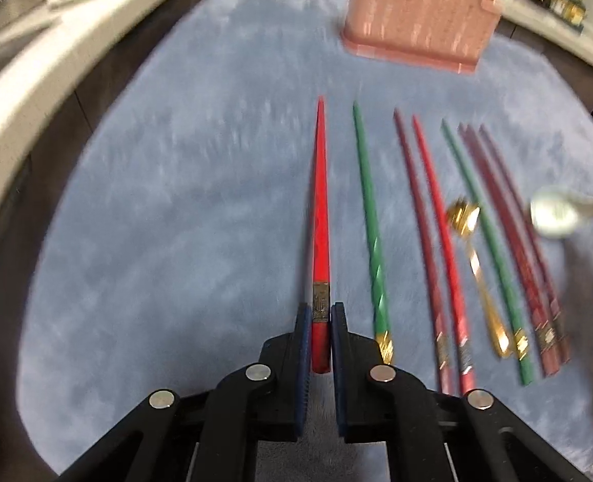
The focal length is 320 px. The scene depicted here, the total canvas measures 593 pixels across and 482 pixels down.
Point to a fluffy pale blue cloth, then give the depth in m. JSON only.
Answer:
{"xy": [166, 204], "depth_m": 0.207}

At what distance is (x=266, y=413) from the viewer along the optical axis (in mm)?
66

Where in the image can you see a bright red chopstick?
[320,204]

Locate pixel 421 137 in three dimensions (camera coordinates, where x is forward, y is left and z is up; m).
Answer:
(0.250, -0.108, 0.091)

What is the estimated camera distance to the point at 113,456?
4.5cm

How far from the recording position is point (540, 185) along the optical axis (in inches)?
9.49

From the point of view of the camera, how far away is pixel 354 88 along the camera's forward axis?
28.0cm

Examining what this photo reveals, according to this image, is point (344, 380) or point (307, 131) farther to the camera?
point (307, 131)

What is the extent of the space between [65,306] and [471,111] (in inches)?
16.10

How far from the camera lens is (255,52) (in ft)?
0.99

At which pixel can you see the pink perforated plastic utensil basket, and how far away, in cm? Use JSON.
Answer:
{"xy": [415, 20], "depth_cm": 27.1}

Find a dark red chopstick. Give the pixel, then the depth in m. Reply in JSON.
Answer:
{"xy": [424, 242], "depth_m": 0.201}

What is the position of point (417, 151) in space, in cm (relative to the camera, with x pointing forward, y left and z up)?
(24.5, -10.1, 7.5)

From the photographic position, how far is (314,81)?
0.919ft

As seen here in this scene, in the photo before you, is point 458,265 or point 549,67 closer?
point 458,265

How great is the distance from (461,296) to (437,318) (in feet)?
0.08

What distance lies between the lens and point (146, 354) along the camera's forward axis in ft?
0.53

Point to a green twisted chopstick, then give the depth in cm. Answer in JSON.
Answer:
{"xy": [371, 225], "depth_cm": 20.5}

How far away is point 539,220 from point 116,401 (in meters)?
0.35

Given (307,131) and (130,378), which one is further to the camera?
(307,131)

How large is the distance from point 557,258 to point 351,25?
1.072 ft

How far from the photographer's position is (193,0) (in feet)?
1.64

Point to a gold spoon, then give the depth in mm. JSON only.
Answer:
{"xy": [474, 266], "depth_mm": 197}
